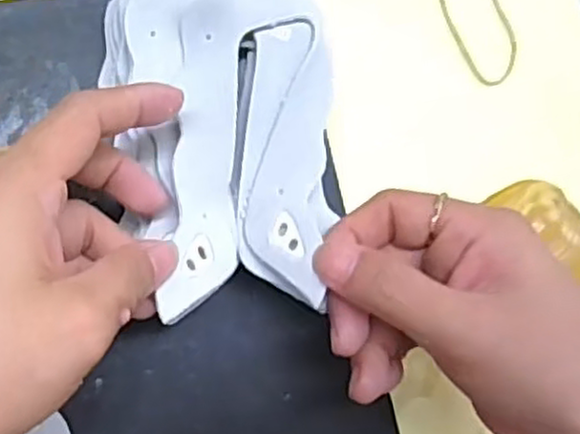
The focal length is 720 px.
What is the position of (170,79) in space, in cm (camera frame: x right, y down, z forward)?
(-4.7, -5.2, 27.4)

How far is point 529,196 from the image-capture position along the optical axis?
332 millimetres

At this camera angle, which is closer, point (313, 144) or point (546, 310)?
point (546, 310)

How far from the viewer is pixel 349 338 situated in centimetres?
27.1

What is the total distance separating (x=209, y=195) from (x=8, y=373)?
116 mm

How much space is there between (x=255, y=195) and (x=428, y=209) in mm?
63

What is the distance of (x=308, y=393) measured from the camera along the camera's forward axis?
12.08 inches

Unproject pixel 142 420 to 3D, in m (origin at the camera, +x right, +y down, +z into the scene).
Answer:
(-0.060, 0.083, 0.284)

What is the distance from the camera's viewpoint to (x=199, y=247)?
26.0cm

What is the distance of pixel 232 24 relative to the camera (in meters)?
0.280

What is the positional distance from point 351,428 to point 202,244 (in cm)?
11.0

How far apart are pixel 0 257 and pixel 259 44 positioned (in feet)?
0.485

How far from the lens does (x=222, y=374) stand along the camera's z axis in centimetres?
29.7

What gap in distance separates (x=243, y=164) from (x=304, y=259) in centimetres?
4.5

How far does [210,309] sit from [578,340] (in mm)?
131

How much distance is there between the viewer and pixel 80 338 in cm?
18.7

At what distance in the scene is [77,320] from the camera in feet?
0.616

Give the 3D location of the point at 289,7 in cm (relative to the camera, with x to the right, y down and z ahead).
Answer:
(-0.3, -8.2, 29.2)

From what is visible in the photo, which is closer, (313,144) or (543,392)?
(543,392)

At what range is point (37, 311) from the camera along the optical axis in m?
0.181
